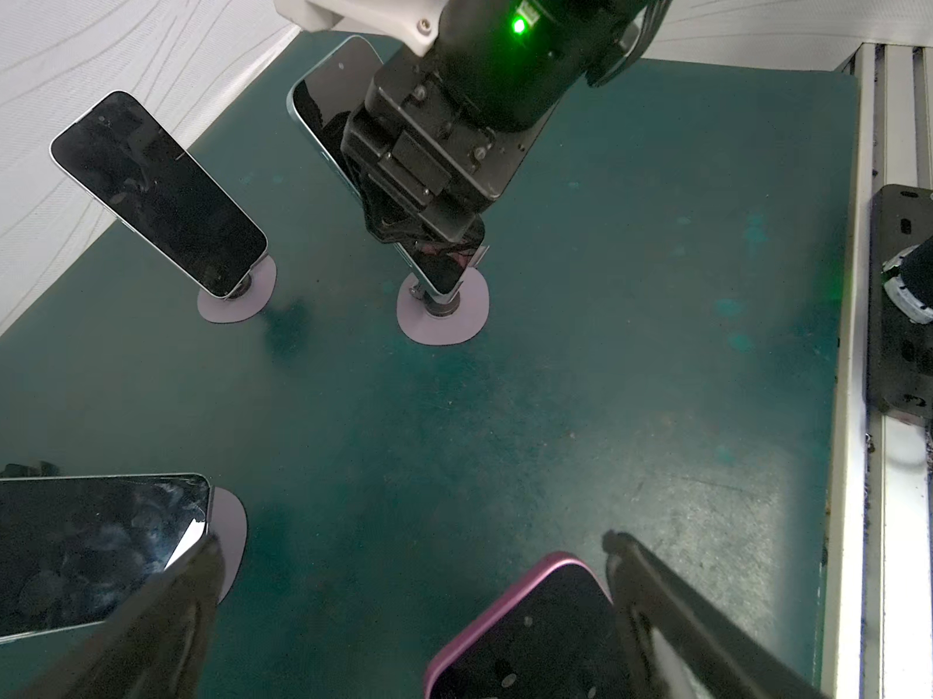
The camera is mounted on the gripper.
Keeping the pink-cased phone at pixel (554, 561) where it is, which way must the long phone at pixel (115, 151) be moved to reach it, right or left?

Right.

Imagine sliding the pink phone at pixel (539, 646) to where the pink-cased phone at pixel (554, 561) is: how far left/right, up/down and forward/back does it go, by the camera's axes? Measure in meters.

0.008 metres to the right, 0.023 metres up, 0.006 metres forward.

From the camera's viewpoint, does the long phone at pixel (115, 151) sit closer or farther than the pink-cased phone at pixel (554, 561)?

Farther.

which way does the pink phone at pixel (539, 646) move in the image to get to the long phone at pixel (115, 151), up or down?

Up.

